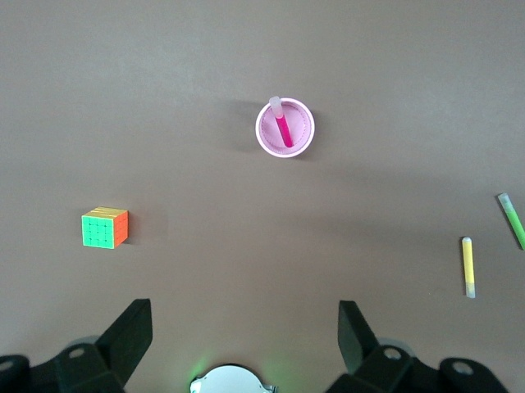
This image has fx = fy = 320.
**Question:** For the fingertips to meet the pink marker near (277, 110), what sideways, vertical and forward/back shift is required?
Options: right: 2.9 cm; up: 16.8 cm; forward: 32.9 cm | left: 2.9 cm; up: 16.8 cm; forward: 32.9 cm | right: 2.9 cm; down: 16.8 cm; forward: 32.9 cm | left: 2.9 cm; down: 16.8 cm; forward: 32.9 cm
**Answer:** right: 2.9 cm; up: 16.8 cm; forward: 32.9 cm

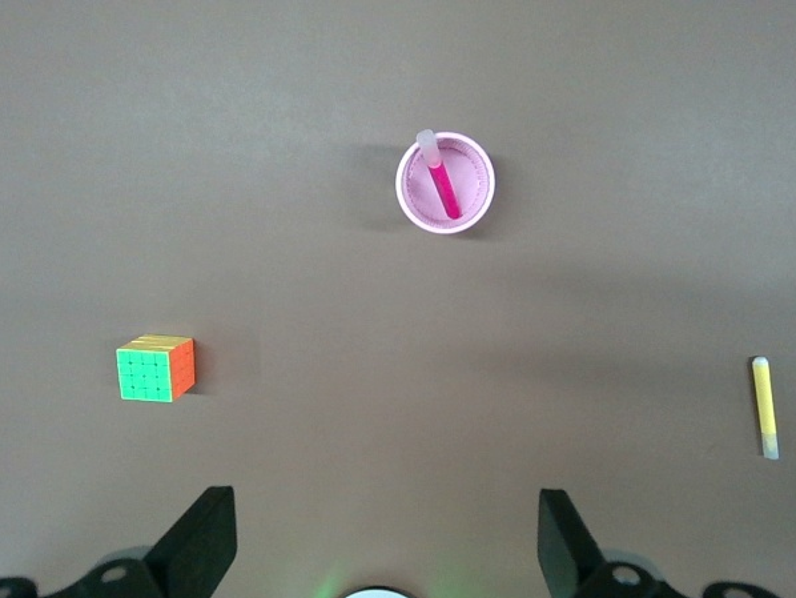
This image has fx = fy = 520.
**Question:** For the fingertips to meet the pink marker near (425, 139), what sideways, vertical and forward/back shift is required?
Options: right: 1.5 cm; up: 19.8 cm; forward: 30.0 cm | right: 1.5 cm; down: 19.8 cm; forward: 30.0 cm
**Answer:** right: 1.5 cm; up: 19.8 cm; forward: 30.0 cm

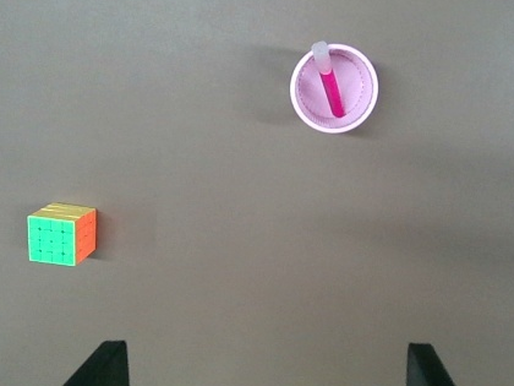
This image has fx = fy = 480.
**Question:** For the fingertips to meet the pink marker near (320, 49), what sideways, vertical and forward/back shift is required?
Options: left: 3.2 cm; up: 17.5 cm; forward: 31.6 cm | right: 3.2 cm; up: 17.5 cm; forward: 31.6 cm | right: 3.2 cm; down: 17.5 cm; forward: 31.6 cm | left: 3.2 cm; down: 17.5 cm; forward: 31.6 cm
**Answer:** right: 3.2 cm; up: 17.5 cm; forward: 31.6 cm

